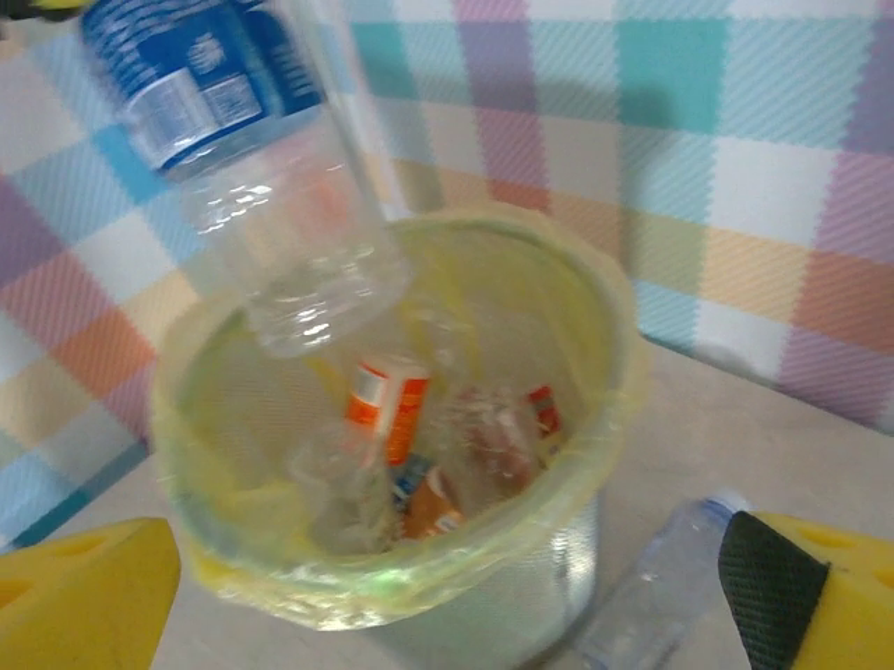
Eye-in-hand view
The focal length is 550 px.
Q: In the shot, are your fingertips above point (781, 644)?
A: yes
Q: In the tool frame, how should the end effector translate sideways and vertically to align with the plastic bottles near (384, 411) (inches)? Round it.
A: 2 inches left, 6 inches down
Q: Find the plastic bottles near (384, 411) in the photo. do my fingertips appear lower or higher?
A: lower
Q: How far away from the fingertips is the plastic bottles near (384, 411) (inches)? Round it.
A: about 13 inches
